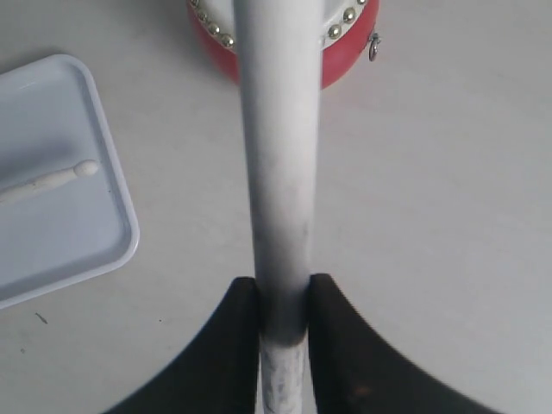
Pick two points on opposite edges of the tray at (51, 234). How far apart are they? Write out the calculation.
Real size ≈ 19.9 cm
Edges: (69, 56), (69, 285)
Size in the image = 285 - 56 = 229 px
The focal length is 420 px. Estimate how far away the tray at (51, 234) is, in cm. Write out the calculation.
Depth = focal length × real size / size in the image = 420 × 19.9 / 229 = 36.5 cm
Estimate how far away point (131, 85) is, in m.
0.380
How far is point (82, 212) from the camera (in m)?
0.374
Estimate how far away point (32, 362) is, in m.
0.372
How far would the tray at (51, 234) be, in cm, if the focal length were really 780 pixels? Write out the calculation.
Depth = focal length × real size / size in the image = 780 × 19.9 / 229 = 67.8 cm
